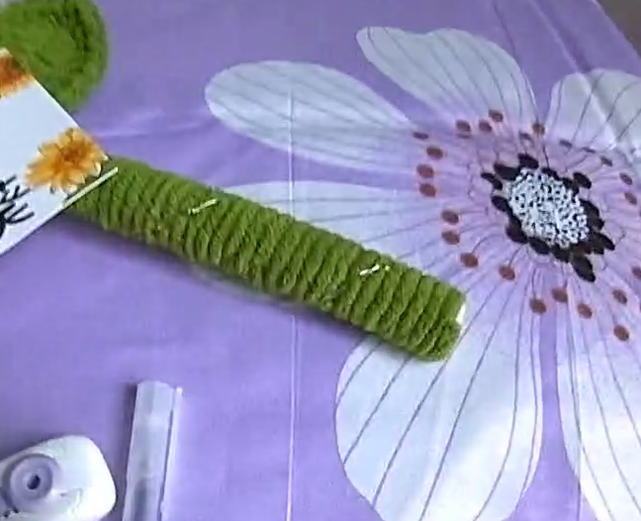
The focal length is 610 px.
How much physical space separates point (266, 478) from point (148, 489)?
0.104 ft

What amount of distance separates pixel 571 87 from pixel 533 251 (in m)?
0.112

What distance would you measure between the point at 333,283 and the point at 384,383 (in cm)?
3.2

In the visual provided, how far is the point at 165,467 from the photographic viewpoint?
15.2cm

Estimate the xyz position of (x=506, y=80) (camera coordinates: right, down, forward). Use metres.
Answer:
(0.089, -0.085, 0.267)

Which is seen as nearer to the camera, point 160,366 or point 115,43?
point 160,366

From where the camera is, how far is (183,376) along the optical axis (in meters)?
0.169

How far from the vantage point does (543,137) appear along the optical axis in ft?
0.802

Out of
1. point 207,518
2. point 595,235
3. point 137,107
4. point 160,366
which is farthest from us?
point 137,107

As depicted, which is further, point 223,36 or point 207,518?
point 223,36

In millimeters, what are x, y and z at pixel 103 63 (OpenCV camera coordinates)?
(-88, -89, 246)

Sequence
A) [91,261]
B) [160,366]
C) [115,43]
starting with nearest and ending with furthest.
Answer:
[160,366]
[91,261]
[115,43]

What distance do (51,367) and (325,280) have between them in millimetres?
85

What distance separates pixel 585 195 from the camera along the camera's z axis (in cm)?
22.5

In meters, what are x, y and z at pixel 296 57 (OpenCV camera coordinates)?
(-0.006, -0.091, 0.265)

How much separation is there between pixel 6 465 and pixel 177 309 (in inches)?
2.77

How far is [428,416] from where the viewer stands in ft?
0.549

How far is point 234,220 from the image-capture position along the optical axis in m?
0.174

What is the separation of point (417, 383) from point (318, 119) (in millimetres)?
115

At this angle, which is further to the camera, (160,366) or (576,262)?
(576,262)

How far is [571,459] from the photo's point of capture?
0.534 ft

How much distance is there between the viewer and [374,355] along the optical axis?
178 millimetres

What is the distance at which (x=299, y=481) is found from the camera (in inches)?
6.03
